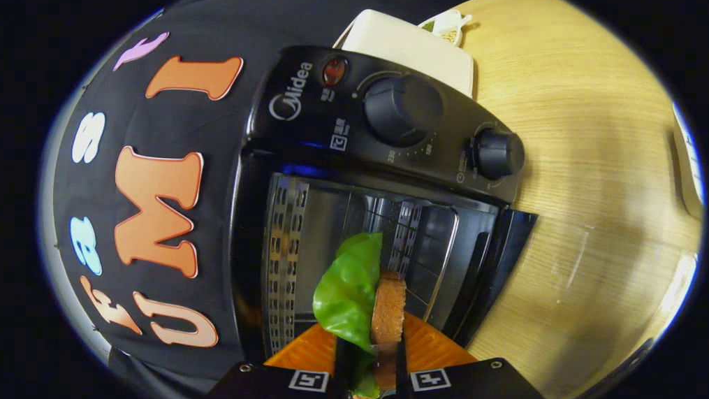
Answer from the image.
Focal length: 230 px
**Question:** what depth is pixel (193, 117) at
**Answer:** approx. 42.4 cm

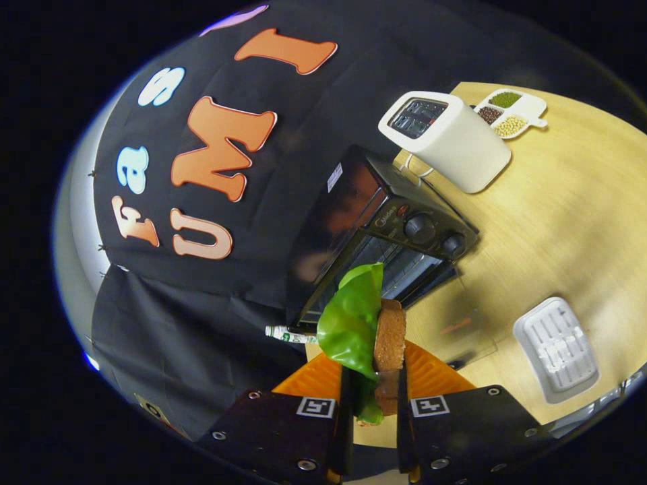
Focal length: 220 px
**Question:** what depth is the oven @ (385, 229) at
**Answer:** approx. 22.4 cm

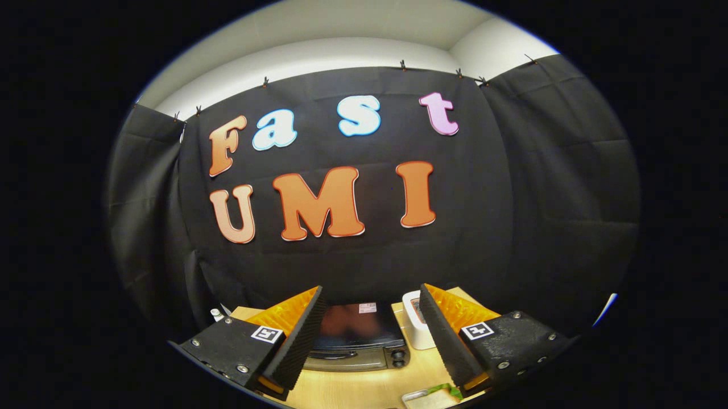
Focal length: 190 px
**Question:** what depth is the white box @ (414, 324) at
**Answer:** approx. 39.2 cm

